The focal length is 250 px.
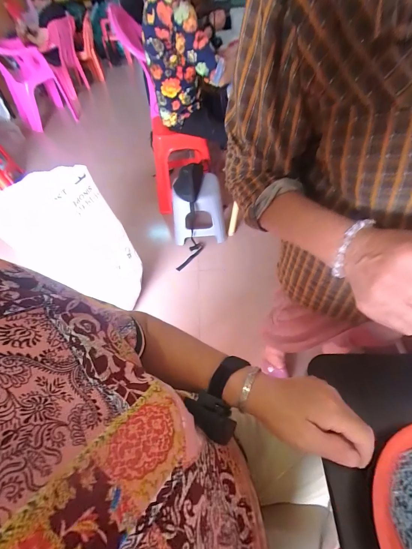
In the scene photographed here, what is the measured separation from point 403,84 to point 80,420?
0.35 metres

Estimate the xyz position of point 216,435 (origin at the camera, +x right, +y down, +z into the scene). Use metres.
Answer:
(0.012, 0.187, 0.293)

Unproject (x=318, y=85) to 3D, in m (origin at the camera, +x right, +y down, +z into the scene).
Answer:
(0.098, -0.166, 0.222)

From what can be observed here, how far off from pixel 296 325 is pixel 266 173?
0.38 metres

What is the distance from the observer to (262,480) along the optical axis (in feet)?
1.36

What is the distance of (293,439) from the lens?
0.25 meters

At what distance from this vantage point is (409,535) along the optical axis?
23.8 centimetres

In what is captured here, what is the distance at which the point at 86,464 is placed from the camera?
0.17 meters

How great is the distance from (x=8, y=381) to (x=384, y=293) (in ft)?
0.92

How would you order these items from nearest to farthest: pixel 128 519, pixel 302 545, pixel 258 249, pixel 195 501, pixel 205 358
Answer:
pixel 128 519
pixel 195 501
pixel 205 358
pixel 302 545
pixel 258 249

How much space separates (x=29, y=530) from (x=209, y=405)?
0.672 feet

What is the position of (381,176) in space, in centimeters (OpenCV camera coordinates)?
(17.3, -9.7, 24.9)

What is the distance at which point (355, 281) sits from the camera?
0.785ft

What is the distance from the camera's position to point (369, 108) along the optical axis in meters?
0.22

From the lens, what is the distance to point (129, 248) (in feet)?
3.58

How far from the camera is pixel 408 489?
253 mm

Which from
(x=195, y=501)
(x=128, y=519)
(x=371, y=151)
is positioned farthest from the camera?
(x=371, y=151)

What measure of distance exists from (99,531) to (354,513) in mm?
292

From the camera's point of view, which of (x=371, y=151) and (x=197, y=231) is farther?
(x=197, y=231)

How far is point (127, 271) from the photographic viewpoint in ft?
3.72

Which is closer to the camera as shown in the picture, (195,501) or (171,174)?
(195,501)

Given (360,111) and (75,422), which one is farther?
(360,111)

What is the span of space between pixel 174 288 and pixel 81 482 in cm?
132.0
